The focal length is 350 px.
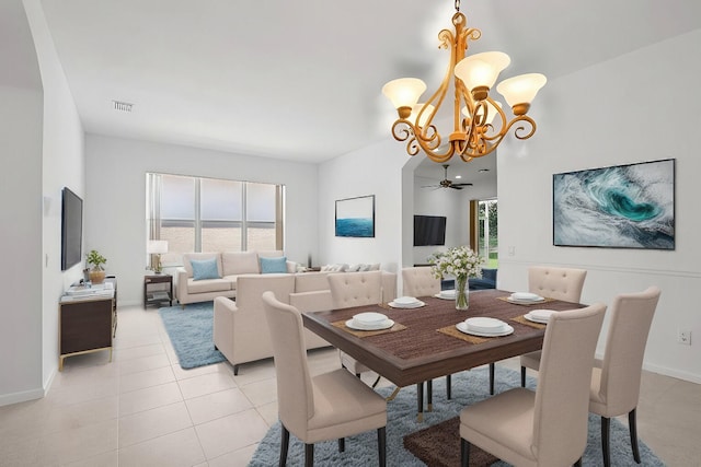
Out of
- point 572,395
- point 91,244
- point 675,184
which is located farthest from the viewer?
point 91,244

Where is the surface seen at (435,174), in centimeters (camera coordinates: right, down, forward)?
(210, -146, 877)

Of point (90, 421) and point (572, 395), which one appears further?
point (90, 421)

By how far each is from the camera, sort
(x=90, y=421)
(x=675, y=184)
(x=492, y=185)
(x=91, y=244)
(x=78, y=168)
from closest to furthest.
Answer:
(x=90, y=421)
(x=675, y=184)
(x=78, y=168)
(x=91, y=244)
(x=492, y=185)

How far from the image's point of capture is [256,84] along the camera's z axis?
3883 millimetres

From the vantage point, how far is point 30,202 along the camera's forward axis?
104 inches

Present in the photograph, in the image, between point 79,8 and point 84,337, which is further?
point 84,337

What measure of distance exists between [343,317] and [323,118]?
3.54 metres

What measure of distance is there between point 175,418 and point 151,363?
1.27 meters

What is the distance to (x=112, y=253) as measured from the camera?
5.92 metres

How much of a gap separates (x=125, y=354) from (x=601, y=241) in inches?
194

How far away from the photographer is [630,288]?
10.7 ft

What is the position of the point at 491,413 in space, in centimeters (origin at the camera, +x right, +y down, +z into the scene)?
(63, 81, 159)

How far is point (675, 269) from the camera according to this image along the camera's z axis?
2984 millimetres

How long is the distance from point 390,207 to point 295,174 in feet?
9.25

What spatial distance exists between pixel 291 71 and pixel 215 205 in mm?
4289

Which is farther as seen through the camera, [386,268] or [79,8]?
[386,268]

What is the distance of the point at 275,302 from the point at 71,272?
3.86 meters

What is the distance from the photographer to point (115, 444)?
212 cm

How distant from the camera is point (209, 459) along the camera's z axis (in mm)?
1964

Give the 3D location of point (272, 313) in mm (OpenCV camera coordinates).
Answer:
(-363, 371, 1646)

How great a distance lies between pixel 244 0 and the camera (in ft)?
8.15

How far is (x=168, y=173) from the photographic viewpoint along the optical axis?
21.1 feet
